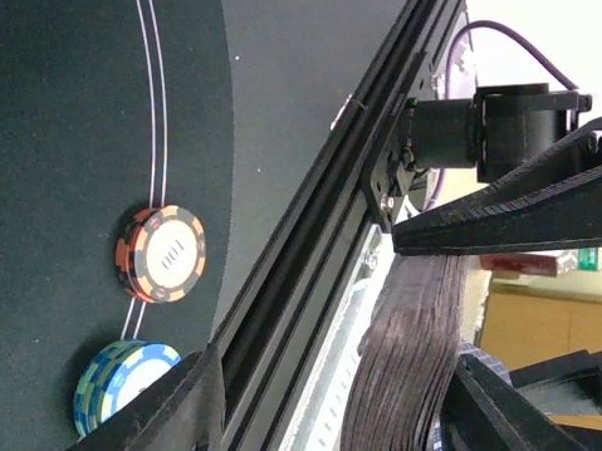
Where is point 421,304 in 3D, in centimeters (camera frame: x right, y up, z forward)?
(2.2, -1.4, 8.9)

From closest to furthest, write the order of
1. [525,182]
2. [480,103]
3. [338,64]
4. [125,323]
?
1. [525,182]
2. [125,323]
3. [338,64]
4. [480,103]

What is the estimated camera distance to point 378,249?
42.0cm

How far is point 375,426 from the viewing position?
0.275ft

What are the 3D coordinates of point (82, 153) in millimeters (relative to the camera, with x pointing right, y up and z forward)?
(-79, 26, 182)

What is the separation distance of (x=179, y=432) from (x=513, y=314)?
359.3 centimetres

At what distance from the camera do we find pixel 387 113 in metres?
0.420

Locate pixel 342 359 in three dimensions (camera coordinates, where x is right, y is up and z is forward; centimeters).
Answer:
(3.2, -10.1, 37.4)

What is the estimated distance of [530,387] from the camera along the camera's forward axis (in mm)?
151

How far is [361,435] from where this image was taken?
0.280 ft

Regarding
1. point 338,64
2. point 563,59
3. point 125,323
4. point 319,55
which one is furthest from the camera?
point 563,59

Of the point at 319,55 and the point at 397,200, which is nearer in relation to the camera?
the point at 319,55

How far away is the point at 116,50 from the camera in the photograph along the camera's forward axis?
0.626ft

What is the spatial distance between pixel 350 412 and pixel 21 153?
0.137 metres

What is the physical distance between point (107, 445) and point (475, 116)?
0.395m

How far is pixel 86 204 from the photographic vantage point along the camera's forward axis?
0.184 m

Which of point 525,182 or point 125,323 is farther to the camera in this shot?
point 125,323

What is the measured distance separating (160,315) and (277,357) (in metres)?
0.107

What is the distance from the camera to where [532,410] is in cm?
7.0

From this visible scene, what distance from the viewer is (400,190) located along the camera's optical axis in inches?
17.11

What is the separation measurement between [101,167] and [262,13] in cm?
13.5

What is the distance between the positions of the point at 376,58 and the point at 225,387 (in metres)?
0.297

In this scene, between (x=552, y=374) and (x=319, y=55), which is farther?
(x=319, y=55)
